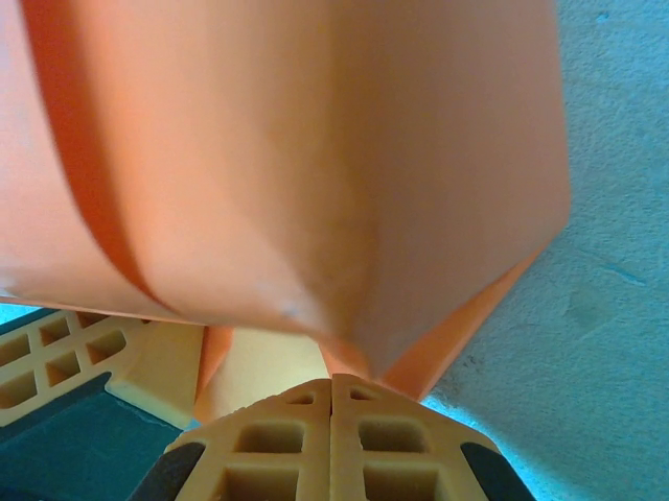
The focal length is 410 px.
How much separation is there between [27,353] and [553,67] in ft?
0.498

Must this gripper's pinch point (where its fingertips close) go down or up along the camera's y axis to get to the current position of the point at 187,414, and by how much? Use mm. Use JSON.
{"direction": "down", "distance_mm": 19}

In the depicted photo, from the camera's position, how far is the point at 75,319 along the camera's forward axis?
12.5 centimetres

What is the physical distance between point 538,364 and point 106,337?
117 millimetres

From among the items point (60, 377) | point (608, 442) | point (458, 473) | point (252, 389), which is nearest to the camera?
point (458, 473)

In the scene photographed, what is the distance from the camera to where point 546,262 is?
0.260 ft

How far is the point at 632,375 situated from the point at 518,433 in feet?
0.086

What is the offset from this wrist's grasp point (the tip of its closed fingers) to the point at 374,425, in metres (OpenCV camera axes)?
(0.007, -0.003, -0.022)

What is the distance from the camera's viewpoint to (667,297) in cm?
6.9

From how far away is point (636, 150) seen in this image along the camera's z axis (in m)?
0.068

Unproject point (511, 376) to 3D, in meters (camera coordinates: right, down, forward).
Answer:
(0.038, 0.027, 0.087)

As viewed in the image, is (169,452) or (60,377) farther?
(60,377)

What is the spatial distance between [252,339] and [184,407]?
1.15 inches

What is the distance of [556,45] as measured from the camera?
7.2cm

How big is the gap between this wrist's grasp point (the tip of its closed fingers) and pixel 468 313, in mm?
35

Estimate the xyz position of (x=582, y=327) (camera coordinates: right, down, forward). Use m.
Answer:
(0.047, 0.015, 0.077)

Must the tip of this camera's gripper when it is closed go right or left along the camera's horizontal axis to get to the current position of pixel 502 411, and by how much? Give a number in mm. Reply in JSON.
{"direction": "right", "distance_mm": 37}

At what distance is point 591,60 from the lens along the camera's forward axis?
0.229ft

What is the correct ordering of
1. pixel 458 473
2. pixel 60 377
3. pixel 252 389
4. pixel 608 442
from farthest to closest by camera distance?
pixel 252 389 > pixel 60 377 > pixel 608 442 > pixel 458 473

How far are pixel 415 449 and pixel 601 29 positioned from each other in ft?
0.255

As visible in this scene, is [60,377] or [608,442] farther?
[60,377]

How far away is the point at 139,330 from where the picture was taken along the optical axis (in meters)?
0.124

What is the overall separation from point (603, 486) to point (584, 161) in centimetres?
6.3

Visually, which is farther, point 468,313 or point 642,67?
point 468,313

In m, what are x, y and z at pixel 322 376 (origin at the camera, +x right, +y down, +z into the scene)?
(-0.003, 0.038, 0.120)

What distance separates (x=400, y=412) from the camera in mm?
74

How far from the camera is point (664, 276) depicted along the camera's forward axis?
0.226 feet
